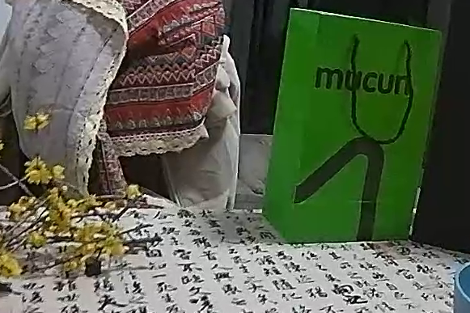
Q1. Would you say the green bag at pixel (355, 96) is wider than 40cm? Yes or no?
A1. no

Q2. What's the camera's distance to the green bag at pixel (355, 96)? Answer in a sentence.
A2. From the viewpoint of this photo, the green bag at pixel (355, 96) is 70.7cm away.

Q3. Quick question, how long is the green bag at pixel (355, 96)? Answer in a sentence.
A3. Taking its longest dimension, the green bag at pixel (355, 96) measures about 27.9cm.

